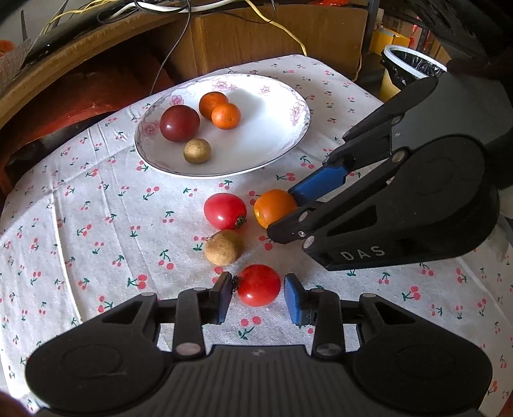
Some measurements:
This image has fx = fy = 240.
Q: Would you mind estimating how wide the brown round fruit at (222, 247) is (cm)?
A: 2.9 cm
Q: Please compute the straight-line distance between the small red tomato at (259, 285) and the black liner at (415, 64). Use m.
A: 0.785 m
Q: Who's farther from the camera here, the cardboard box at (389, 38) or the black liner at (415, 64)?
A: the cardboard box
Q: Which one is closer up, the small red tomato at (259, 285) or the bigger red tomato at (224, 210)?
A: the small red tomato
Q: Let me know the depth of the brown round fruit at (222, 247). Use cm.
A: 16.3 cm
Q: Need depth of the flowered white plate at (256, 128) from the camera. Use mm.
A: 248 mm
